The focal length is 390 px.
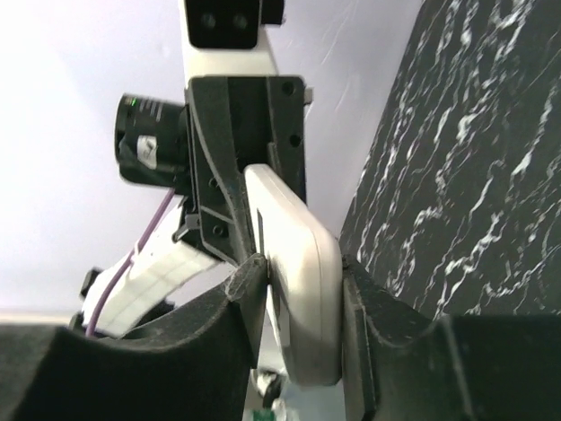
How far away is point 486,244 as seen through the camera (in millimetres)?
441

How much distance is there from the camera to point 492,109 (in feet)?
1.527

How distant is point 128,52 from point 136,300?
1.459 feet

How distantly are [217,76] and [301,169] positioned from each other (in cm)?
7.0

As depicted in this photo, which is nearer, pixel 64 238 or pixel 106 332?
pixel 106 332

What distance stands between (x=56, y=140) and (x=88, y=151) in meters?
0.052

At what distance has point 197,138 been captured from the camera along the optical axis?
0.755 feet

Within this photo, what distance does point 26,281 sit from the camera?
84.2cm

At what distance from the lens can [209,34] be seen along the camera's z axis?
9.18 inches

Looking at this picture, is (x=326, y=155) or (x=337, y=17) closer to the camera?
(x=337, y=17)

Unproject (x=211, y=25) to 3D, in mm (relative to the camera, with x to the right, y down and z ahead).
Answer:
(-39, -106, 229)

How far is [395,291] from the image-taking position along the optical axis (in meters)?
0.617

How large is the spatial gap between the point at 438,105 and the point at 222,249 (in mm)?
484

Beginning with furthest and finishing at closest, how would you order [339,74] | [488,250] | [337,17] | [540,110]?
1. [339,74]
2. [337,17]
3. [488,250]
4. [540,110]

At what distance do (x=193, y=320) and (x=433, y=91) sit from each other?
0.614m

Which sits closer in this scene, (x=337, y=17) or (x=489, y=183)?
(x=489, y=183)

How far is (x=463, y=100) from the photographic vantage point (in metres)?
0.522

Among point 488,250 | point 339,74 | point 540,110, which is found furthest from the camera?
point 339,74

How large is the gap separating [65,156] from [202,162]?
2.001 ft

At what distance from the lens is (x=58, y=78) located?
679 mm

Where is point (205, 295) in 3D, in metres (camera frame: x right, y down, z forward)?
(-0.019, 0.022, 0.101)

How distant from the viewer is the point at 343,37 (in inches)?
27.71

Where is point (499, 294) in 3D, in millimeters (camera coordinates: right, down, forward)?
(245, 95, 410)
